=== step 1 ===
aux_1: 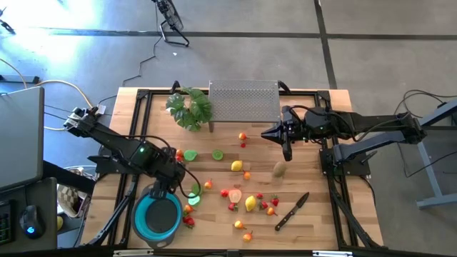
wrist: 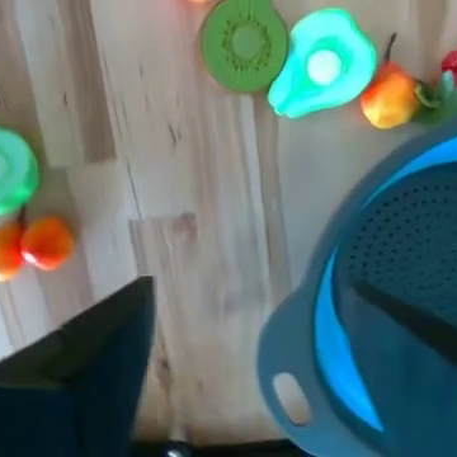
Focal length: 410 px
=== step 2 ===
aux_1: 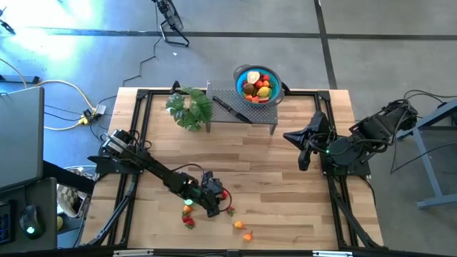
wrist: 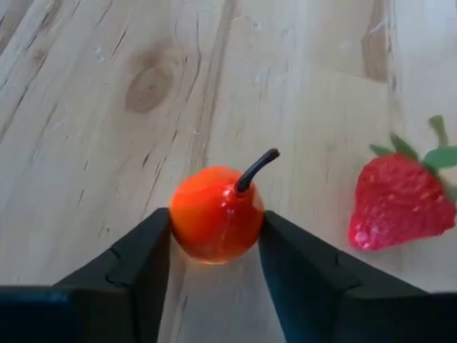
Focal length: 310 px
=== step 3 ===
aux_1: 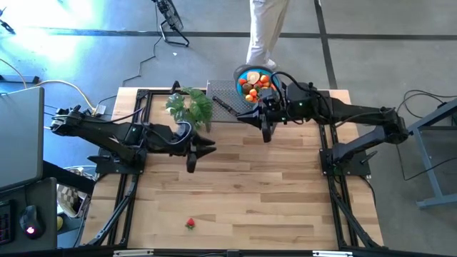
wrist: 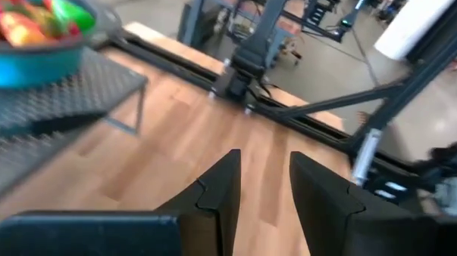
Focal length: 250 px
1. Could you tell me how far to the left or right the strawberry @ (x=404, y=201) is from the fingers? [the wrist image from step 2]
0.06 metres to the right
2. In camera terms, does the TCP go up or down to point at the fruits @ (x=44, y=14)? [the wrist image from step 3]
up
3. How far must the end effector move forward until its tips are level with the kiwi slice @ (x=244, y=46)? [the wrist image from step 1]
0.13 metres
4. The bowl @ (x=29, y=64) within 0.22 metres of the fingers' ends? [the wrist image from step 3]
no
